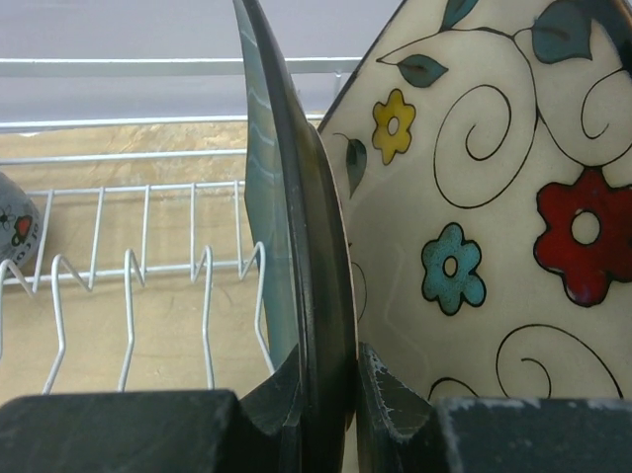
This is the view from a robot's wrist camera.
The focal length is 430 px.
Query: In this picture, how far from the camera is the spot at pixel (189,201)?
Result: around 32.1 centimeters
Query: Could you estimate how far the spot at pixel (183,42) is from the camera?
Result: around 30.2 centimeters
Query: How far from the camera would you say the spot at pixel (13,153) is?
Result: around 33.0 centimeters
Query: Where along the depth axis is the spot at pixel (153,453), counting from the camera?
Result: around 3.0 centimeters
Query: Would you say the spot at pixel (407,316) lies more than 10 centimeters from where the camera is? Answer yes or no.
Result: yes
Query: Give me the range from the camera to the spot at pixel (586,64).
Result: around 11.3 centimeters
